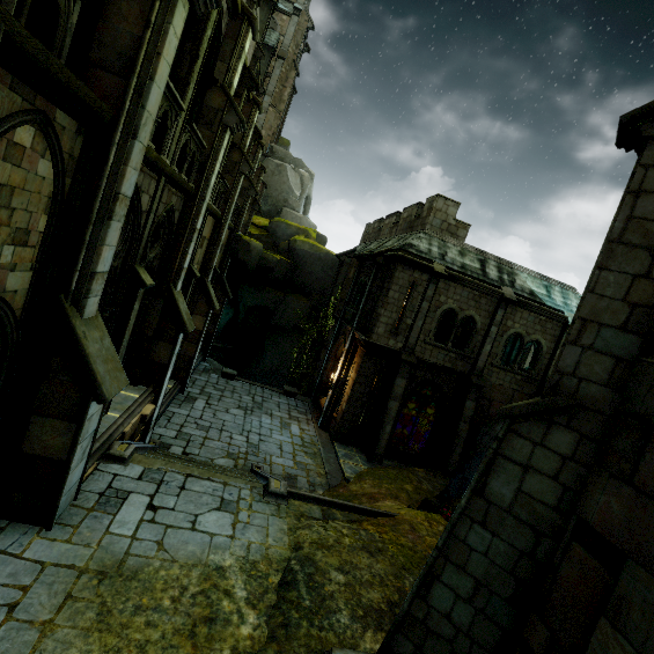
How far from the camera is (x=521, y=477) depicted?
16.7ft

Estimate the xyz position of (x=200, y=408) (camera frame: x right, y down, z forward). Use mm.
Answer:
(-5874, 3757, 17529)

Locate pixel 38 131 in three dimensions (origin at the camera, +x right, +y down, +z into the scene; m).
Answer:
(-3.52, -2.39, 4.45)

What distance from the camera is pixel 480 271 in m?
18.1

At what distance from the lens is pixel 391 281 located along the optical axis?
17148 mm

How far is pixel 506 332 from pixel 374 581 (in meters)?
14.3

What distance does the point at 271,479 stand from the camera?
31.9 ft

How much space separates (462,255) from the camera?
59.8 ft

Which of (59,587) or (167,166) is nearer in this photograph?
(59,587)

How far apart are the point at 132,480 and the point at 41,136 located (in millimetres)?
6790

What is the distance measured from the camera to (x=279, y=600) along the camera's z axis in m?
6.54

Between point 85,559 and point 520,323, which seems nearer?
point 85,559

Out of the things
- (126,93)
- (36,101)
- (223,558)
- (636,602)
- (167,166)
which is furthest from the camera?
(167,166)

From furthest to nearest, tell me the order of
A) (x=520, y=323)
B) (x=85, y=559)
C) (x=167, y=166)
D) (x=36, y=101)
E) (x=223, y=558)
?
1. (x=520, y=323)
2. (x=167, y=166)
3. (x=223, y=558)
4. (x=85, y=559)
5. (x=36, y=101)

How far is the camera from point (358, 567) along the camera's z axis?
7.65 m

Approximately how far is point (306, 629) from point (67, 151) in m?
8.03

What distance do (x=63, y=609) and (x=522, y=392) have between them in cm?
1935

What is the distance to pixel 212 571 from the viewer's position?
669cm

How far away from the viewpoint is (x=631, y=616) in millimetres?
3852

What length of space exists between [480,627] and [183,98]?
11197 mm

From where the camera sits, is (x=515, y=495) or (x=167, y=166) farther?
(x=167, y=166)

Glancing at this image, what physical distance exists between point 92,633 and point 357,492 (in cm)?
994

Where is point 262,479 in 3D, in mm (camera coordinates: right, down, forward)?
(-1813, 4281, 10634)
